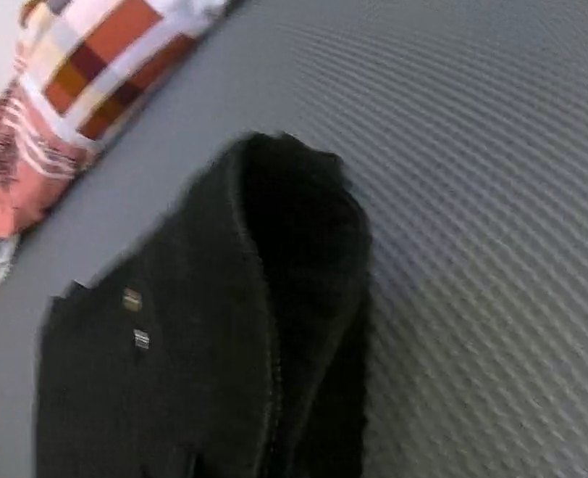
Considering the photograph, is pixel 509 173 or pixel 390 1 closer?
pixel 509 173

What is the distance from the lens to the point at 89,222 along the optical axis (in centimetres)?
44.7

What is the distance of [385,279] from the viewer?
16.8cm

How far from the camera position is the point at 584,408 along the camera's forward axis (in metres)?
0.101

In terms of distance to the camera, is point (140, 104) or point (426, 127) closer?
point (426, 127)

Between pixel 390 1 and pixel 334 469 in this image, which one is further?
pixel 390 1

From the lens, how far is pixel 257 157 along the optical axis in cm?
14.7

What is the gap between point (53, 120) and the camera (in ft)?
1.508

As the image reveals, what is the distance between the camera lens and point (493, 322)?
0.430 feet

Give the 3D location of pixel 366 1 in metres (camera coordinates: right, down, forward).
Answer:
(0.052, -0.163, 0.270)

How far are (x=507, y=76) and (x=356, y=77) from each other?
0.091m

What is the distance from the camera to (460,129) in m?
0.176

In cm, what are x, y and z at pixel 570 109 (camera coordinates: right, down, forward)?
(10.6, -5.6, 14.4)

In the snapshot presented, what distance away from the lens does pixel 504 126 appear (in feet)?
0.530

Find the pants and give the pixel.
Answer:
(276, 314)

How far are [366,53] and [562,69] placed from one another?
11.8 cm

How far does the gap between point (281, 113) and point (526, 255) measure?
0.182 metres

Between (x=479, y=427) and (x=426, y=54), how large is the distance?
177mm
